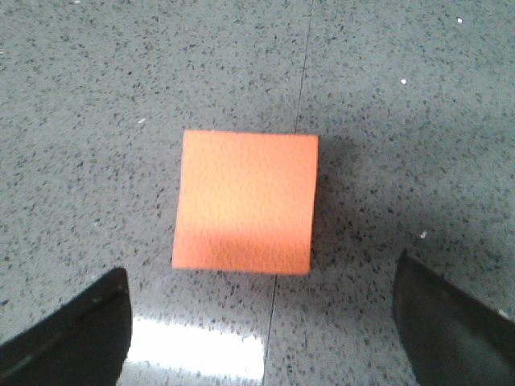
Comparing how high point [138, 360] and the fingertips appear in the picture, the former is lower.
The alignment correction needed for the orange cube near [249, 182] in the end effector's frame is 0.6 centimetres to the left and 1.1 centimetres up.
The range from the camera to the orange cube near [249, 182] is 17.2 centimetres.
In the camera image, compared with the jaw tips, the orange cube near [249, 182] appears higher.
